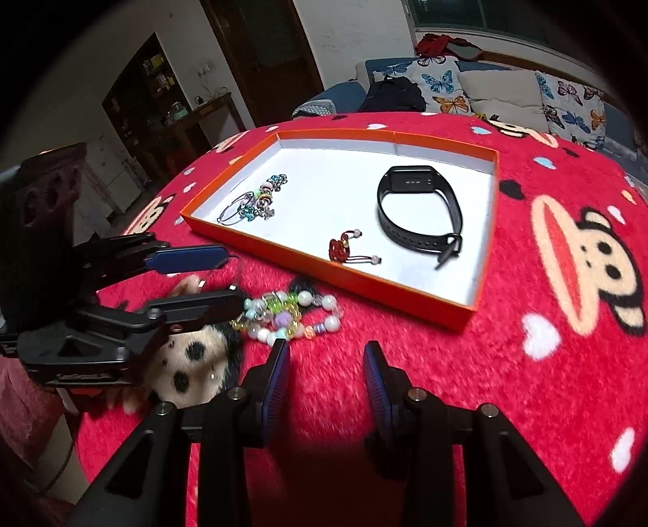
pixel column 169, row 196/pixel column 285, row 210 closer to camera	pixel column 285, row 210
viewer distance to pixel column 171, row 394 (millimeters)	147
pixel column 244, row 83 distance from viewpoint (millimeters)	1752
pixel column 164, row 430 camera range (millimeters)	54
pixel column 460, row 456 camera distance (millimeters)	87
